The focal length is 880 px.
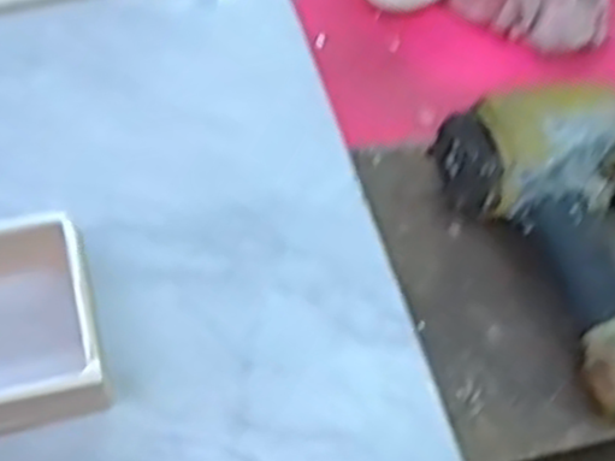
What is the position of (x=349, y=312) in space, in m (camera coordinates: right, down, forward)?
(0.024, 0.048, 0.522)

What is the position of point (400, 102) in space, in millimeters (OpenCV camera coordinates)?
(61, -87, 639)

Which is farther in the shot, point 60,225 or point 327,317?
point 327,317

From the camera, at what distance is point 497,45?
0.650 metres

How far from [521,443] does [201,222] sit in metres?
0.225

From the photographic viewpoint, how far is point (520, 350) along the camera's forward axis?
54.0 cm

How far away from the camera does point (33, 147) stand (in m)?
0.555

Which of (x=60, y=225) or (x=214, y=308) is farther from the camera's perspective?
(x=214, y=308)

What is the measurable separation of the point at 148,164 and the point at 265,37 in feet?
0.380

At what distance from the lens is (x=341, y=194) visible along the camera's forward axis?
1.803 ft

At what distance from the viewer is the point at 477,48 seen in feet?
2.132

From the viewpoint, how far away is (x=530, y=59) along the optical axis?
0.646 meters

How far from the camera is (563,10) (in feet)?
2.067

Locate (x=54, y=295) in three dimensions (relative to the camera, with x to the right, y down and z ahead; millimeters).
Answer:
(-144, 37, 488)

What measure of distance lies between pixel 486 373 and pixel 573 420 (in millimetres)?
52

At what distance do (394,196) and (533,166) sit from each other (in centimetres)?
9.0

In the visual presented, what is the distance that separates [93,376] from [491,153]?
0.852ft

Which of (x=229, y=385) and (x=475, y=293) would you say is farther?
(x=475, y=293)

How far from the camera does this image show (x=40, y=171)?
0.551 m

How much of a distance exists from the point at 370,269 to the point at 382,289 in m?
0.014

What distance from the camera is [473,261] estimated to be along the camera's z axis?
22.16 inches
